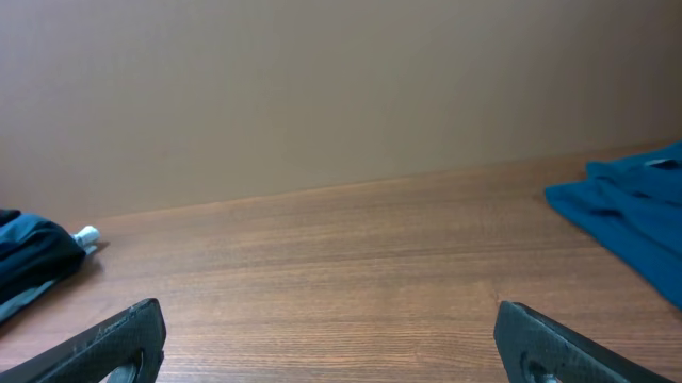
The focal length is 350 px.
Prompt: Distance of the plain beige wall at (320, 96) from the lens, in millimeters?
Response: 570

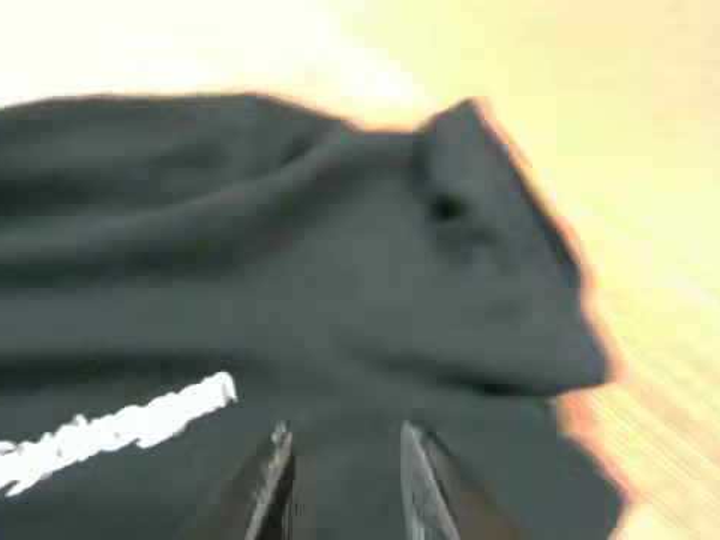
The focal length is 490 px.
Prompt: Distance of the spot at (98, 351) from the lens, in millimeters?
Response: 141

